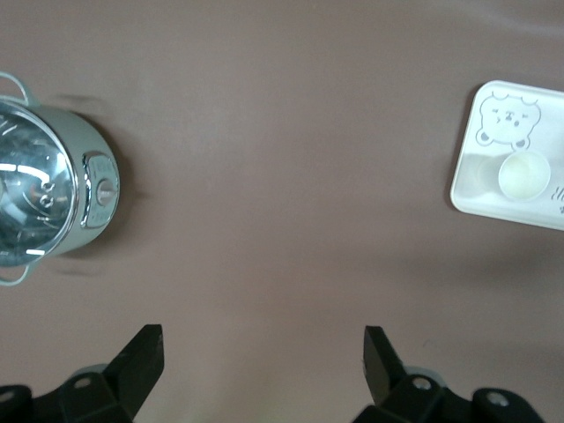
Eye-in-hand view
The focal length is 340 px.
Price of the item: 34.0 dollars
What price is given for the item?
The price given is 34.0 dollars.
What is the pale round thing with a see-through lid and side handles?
An electric cooking pot
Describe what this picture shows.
Two black gripper parts are at the bottom of a view of a plain surface, with a pale electric pot with a clear lid on the left and a white tray with a bear drawing and a small round white object on it at the right.
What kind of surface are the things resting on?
They are on a plain, smooth, brownish-grey surface.
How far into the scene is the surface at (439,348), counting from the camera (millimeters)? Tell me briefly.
The estimated depth of the surface at (439,348) from the camera is 641 mm.
